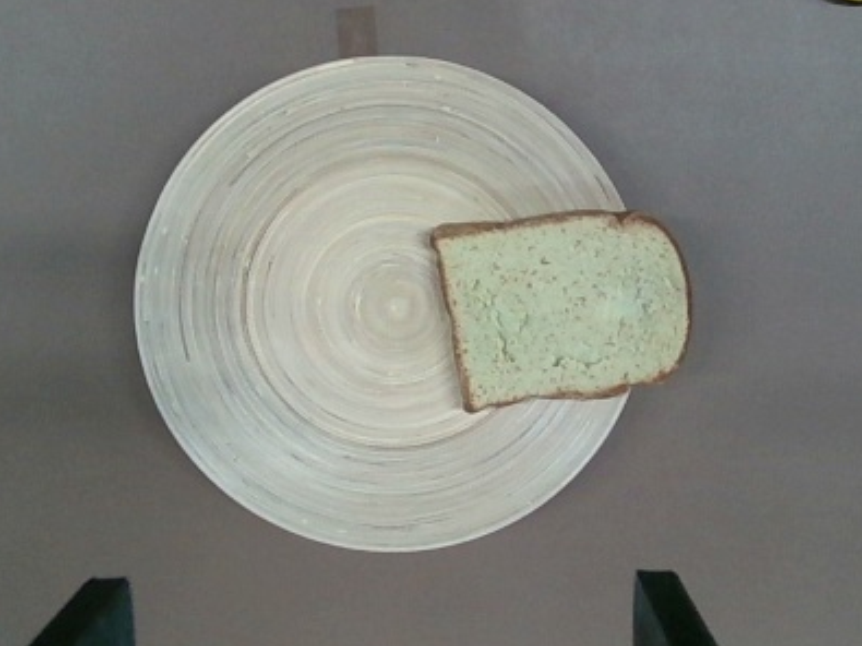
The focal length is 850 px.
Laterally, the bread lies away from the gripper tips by 84 millimetres right.
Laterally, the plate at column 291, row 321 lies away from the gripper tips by 84 millimetres left.
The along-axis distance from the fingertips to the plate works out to 368 millimetres.
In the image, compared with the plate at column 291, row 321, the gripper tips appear lower.
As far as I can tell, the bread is 494 millimetres from the camera.
